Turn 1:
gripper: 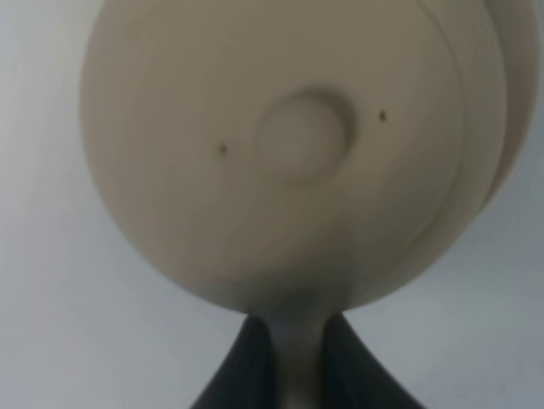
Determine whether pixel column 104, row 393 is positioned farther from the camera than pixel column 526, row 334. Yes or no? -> No
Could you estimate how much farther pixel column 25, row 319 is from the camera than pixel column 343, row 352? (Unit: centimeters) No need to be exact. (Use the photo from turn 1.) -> Approx. 8 cm
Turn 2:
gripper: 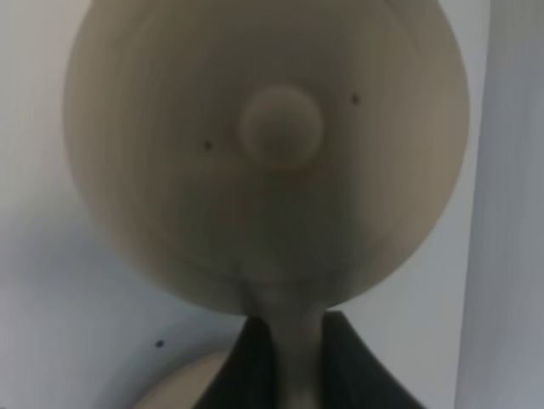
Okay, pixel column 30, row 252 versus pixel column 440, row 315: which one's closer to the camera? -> Pixel column 30, row 252
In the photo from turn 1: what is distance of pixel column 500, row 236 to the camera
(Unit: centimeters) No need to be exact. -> Approx. 20 cm
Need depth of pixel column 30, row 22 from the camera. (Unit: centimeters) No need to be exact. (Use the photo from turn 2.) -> Approx. 16 cm
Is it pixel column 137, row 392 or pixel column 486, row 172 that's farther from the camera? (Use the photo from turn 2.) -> Pixel column 486, row 172
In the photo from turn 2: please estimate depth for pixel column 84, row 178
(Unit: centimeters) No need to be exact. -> Approx. 19 cm
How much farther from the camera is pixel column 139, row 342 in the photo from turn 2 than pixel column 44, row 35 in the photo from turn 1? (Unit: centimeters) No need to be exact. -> 8 cm
